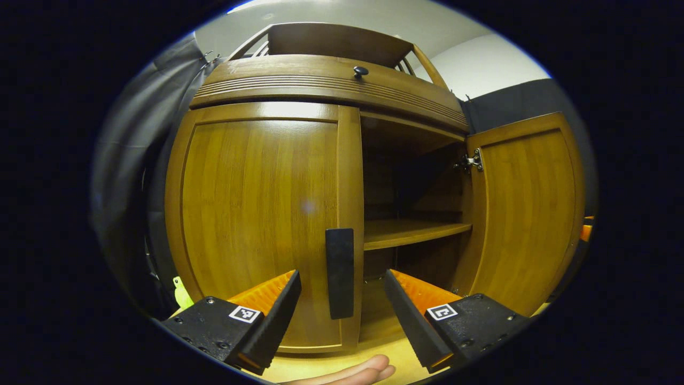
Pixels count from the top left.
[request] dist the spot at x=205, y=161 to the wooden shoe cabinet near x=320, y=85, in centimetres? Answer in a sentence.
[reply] The 3D distance between the spot at x=205, y=161 and the wooden shoe cabinet near x=320, y=85 comes to 21.0 cm.
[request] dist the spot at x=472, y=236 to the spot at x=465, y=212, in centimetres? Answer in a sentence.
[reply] The 3D distance between the spot at x=472, y=236 and the spot at x=465, y=212 comes to 7.1 cm.
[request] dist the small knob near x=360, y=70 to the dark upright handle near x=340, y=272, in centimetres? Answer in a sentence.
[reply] The 3D distance between the small knob near x=360, y=70 and the dark upright handle near x=340, y=272 comes to 35.8 cm.
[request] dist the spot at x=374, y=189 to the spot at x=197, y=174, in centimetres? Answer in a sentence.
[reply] The 3D distance between the spot at x=374, y=189 and the spot at x=197, y=174 comes to 54.0 cm.
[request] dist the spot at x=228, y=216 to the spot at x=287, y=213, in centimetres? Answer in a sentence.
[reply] The 3D distance between the spot at x=228, y=216 and the spot at x=287, y=213 comes to 7.5 cm.
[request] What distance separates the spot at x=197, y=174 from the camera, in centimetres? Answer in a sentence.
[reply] Relative to the camera, the spot at x=197, y=174 sits at a depth of 16.1 cm.
